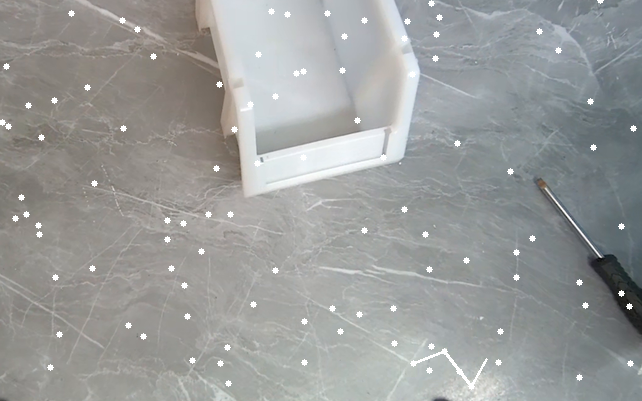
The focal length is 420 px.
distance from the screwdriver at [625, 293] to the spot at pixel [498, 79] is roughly 18 centimeters
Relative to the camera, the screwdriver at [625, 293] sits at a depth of 38 centimeters.
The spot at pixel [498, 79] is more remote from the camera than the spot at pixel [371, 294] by 7 centimeters.
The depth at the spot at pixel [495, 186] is 38 centimeters.
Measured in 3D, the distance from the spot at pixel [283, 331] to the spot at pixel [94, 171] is 18 centimeters.
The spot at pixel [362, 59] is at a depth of 33 centimeters.
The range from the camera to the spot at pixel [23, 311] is 26 centimeters.
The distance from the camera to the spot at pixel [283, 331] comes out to 31 centimeters.
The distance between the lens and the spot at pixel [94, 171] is 29 centimeters.
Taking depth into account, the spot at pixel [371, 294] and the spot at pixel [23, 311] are 25 centimeters apart.
